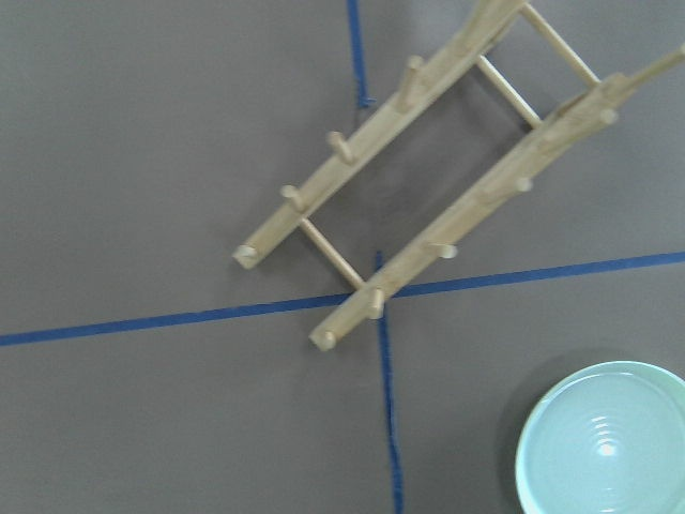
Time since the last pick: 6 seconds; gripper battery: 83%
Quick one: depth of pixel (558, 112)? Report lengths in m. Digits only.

0.44

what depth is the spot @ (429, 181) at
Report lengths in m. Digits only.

0.46

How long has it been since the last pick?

6 seconds

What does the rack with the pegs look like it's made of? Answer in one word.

Wood

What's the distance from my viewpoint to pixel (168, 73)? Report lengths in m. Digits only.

0.45

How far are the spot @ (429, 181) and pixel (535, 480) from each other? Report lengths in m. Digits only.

0.29

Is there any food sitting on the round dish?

No, it's empty.

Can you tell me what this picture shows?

A wooden rack with pegs and a pale round dish sit on a grey surface marked with crossing lines of blue tape.

